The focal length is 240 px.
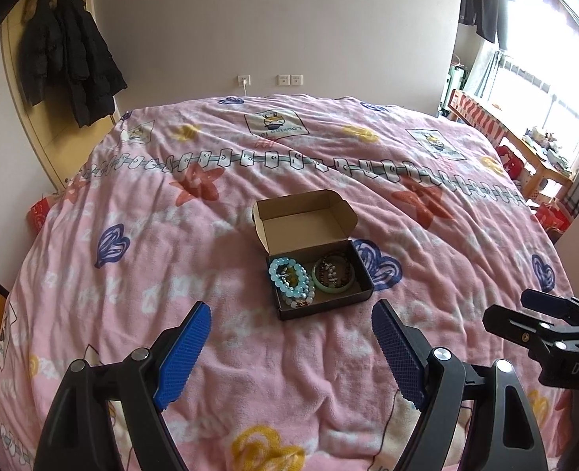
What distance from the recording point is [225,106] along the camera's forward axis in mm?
827

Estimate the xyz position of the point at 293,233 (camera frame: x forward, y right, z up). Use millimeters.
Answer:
(440, 7, 4)

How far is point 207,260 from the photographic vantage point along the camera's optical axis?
0.416 meters

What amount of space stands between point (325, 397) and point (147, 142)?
35.33 inches

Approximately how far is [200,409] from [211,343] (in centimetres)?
10.5

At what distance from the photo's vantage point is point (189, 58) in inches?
53.27

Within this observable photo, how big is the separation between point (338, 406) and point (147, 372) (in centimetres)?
30.1

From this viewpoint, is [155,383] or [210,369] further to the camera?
[210,369]

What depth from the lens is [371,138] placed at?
629 millimetres

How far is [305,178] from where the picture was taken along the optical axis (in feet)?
1.769

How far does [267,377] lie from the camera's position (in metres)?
0.292

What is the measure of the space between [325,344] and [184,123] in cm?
82.2

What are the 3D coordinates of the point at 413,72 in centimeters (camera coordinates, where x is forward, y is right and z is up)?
(136.1, 93.4, 124.6)

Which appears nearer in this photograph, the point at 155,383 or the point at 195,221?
the point at 155,383

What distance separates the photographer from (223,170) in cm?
56.7

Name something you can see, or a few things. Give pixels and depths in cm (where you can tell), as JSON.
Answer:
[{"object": "green bangle", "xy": [332, 285]}, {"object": "pink patterned bedspread", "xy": [172, 229], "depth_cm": 45.7}, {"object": "small cardboard box", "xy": [364, 275], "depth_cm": 37.0}, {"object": "dark bead bracelet", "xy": [332, 262]}, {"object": "wooden table", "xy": [536, 160]}]

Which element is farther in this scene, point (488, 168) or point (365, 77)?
point (365, 77)

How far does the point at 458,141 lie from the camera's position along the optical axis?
0.715 meters
